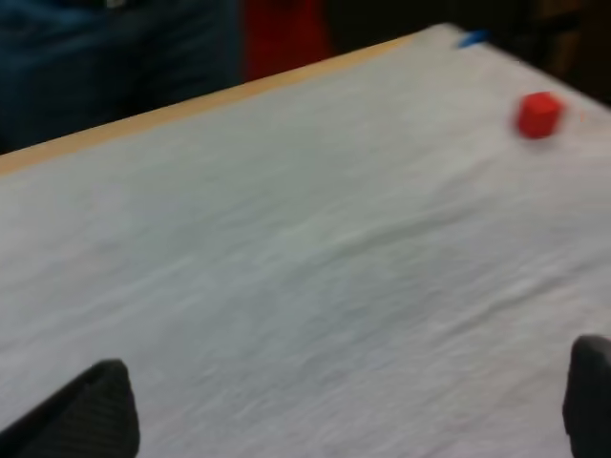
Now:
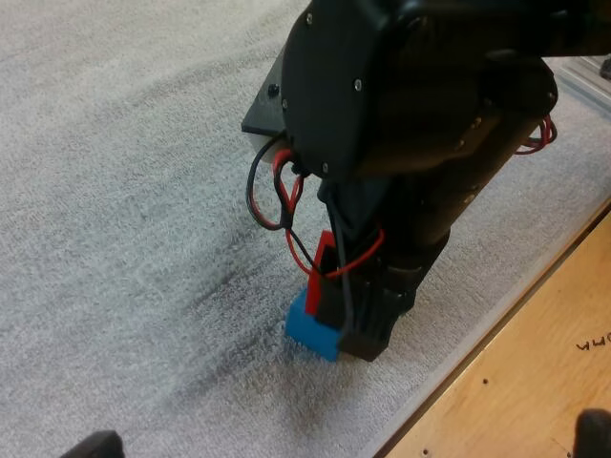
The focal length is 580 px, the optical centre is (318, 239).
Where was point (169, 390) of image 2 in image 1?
out of view
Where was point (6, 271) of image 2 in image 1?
[195, 441]
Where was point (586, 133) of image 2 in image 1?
out of view
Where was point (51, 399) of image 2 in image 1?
out of view
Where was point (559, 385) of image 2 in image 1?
out of view
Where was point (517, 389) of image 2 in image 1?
out of view
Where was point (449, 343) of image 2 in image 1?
out of view
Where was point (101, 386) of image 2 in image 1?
out of view
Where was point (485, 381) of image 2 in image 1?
out of view
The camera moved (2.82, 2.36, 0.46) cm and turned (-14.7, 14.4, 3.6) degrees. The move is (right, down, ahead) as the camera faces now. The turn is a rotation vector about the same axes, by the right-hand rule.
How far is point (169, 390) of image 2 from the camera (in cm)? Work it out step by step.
Same point in image 1: out of view, so can't triangulate
Depth by eye ~ 37.1 cm
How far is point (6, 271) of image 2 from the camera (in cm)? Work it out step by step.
Same point in image 1: (195, 441)
Lens distortion: small
With the camera's turn undone = (195, 441) rotated by (14.7, -14.4, -3.6) degrees = (51, 306)
Parallax in x = 51 - 6 = 45 px
Pixels from centre = 51 - 318 = -267 px
Depth = (focal length * move right - pixels from centre * move ahead) / parallax = (580 * 2.82 - (-267) * 0.46) / 45 = (1635.6 - (-122.82)) / 45 = 1758.42 / 45 = 39.1 cm
